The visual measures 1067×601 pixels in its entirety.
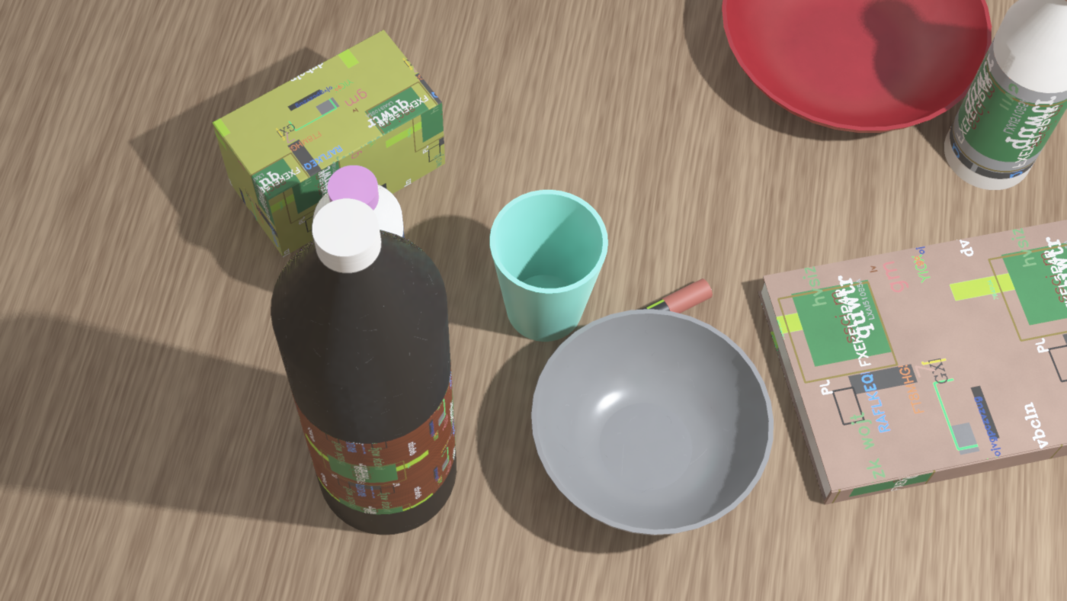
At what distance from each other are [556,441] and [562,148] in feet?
0.76

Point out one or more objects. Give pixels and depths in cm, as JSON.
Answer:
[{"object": "box", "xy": [331, 134], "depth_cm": 98.8}, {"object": "cup", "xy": [547, 258], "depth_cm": 101.3}]

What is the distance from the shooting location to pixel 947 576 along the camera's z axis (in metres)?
0.94

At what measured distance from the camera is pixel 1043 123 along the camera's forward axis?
99.8cm

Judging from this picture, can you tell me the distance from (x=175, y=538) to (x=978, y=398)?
1.688 ft

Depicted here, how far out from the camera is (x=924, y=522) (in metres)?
0.96

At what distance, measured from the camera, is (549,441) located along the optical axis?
94.7 centimetres

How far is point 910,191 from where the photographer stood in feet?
3.51

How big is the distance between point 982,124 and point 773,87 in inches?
5.88

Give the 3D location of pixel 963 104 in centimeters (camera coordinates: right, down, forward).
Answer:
(29.5, -13.4, 104.3)

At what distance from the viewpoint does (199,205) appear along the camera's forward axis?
105.1 cm

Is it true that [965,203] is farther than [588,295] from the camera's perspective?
Yes

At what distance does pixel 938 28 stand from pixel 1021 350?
26.4 cm

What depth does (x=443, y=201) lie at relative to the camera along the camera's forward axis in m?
1.06

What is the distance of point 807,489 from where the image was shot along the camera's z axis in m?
0.97

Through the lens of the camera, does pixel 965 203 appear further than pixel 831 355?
Yes

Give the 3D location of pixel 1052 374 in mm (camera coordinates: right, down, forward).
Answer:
(335, 47, 983)
